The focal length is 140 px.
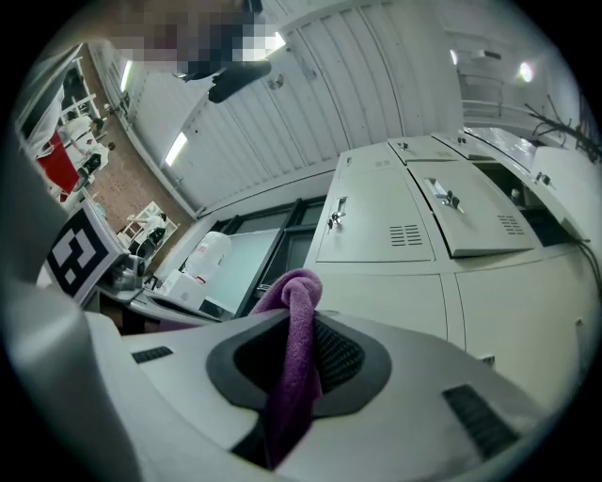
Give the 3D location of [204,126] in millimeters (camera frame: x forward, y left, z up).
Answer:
(1849, 1743, 2001)

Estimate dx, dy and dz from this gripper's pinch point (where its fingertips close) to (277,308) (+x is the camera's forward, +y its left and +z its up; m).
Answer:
(0.003, 0.014, -0.005)

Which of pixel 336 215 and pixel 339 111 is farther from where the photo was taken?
pixel 339 111

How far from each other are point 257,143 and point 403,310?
2.600 m

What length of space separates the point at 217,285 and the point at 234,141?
2327mm

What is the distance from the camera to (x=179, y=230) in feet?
10.769

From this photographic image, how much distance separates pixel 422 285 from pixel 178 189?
4.917 meters

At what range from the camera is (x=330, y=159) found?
1.916 m

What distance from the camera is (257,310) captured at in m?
0.109

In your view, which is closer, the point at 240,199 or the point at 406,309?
the point at 406,309

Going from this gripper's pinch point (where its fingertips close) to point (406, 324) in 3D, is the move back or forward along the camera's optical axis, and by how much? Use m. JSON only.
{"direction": "forward", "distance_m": 0.066}

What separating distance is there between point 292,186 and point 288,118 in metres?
1.000

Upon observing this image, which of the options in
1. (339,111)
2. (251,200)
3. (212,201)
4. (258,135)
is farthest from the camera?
(212,201)

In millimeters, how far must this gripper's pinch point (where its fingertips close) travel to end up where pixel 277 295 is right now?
16

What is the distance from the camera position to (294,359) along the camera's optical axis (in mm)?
76

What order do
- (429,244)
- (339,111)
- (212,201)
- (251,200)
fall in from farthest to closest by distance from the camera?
(212,201)
(251,200)
(339,111)
(429,244)

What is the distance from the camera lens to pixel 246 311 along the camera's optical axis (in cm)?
117.8

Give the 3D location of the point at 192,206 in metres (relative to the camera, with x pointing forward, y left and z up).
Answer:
(3.561, 3.257, 0.942)

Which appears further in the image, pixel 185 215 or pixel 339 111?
pixel 185 215

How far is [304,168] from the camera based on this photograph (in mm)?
2114

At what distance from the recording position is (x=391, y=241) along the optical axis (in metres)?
0.287

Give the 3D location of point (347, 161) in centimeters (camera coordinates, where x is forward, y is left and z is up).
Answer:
(72.4, -25.7, 43.3)

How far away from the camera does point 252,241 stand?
2.148 m

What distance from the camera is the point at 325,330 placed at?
0.077 meters

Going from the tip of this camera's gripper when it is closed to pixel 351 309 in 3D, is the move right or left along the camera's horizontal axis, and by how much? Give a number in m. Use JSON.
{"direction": "right", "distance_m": 0.096}

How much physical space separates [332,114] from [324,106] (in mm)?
144

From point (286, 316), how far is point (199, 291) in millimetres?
1217
